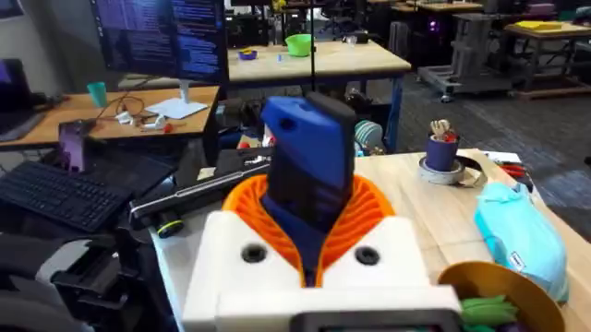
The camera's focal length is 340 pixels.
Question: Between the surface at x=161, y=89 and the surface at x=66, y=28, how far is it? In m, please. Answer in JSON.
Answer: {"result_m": 1.512}

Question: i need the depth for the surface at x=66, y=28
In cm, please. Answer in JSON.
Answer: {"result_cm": 266.5}

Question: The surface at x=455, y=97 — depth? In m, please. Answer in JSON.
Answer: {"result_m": 3.620}

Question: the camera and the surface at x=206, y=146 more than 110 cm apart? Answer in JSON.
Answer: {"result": true}

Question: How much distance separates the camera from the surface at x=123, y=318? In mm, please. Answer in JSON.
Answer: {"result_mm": 318}

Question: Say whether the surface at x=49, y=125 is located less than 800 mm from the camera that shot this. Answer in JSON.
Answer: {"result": false}

